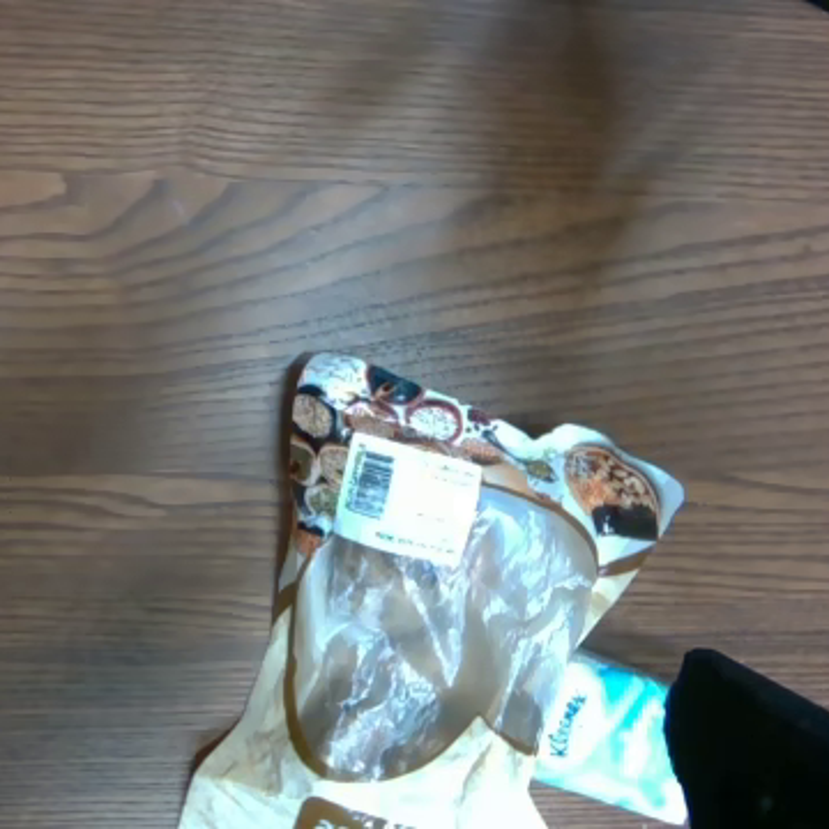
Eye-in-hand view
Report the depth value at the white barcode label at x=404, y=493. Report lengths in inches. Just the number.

10.7

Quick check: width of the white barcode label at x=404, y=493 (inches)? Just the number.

1.9

